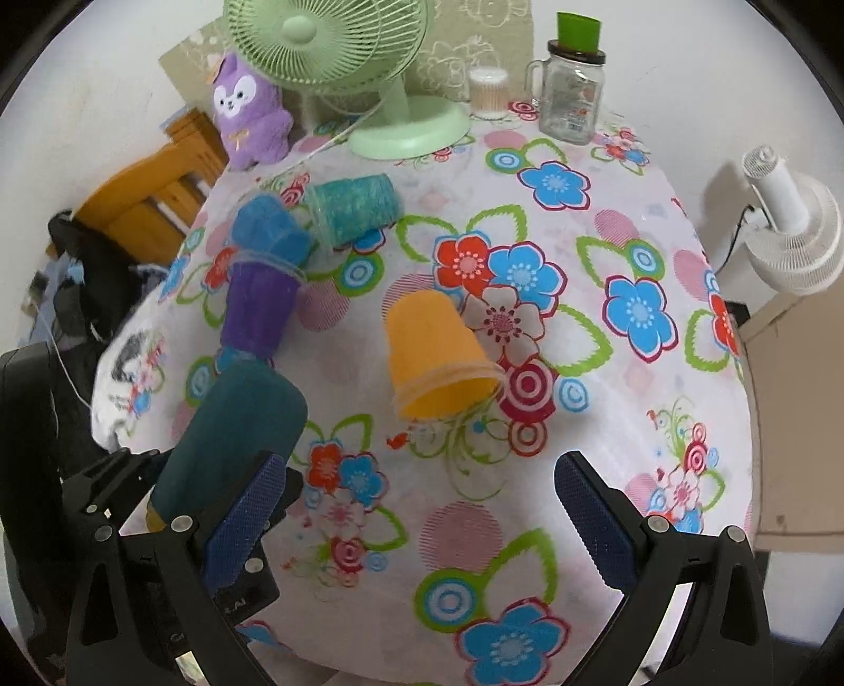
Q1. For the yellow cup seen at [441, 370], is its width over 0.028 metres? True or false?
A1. True.

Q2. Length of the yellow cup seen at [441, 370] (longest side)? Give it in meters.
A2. 0.088 metres.

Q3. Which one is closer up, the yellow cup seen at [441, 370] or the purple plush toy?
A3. The yellow cup.

